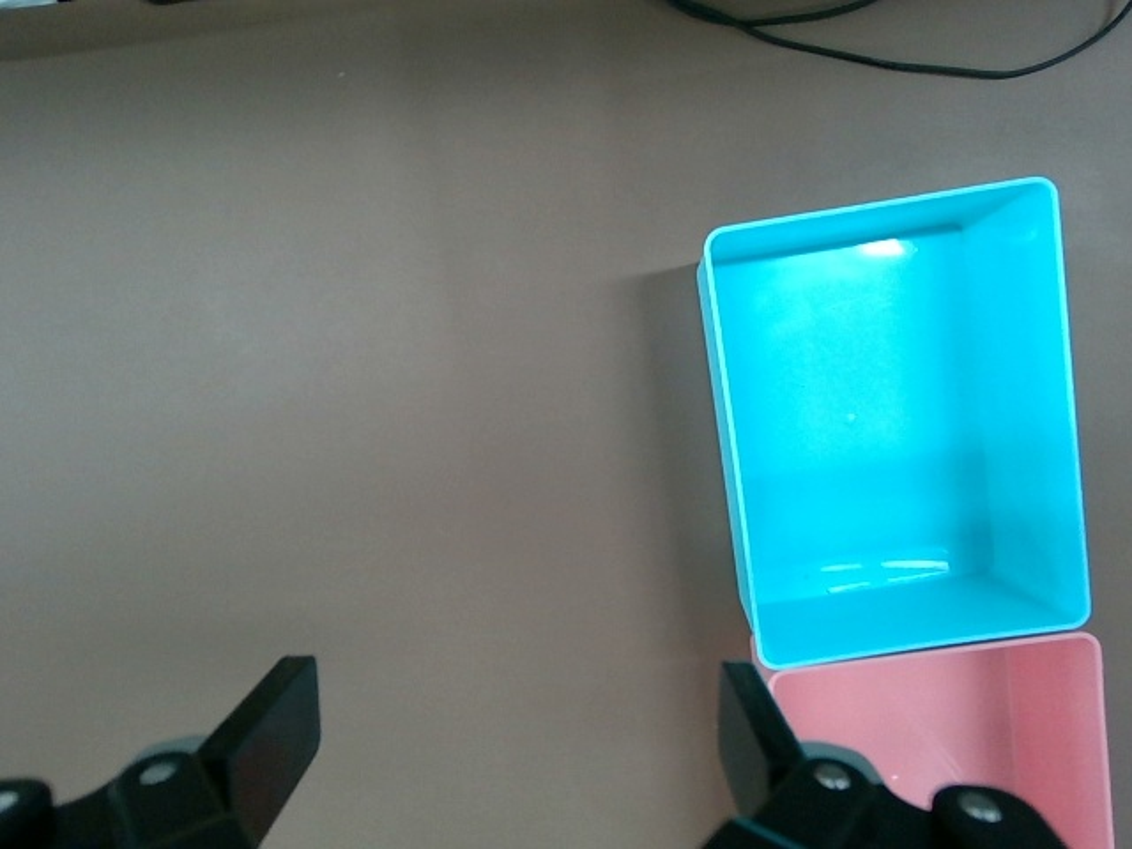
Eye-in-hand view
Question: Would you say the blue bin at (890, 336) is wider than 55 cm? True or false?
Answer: False

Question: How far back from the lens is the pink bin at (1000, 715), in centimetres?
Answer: 59.2 cm

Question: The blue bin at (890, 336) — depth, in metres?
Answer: 0.566 m

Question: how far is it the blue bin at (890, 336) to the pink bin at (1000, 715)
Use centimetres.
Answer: 34.6 cm

